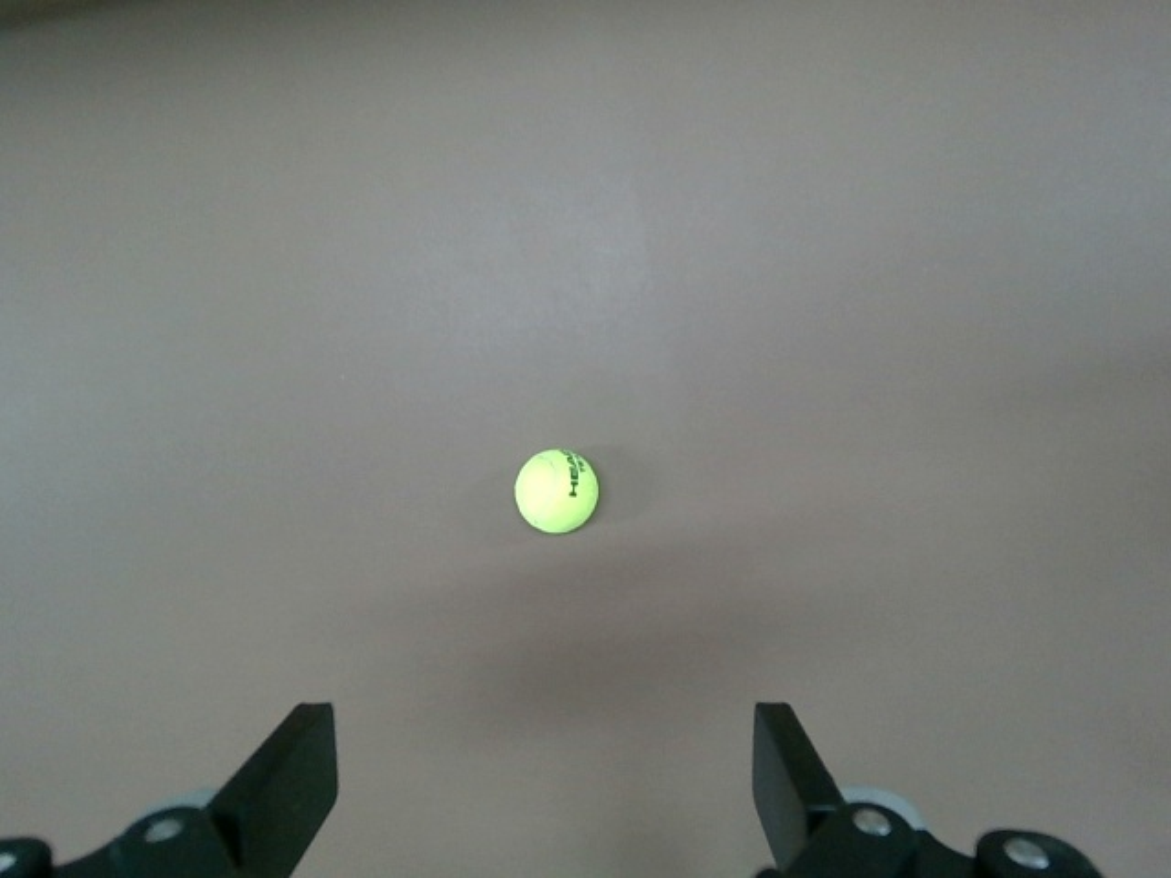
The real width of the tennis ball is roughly 6.4 cm.
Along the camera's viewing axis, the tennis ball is 53.7 cm out.
